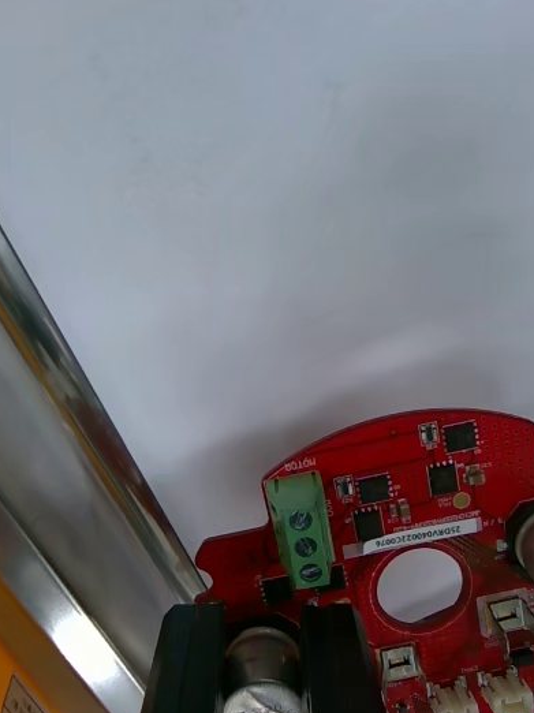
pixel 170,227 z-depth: 115 mm
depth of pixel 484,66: 113 mm
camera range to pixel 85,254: 114 mm
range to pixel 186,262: 118 mm
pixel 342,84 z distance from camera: 110 mm
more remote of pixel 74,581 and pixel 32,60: pixel 74,581
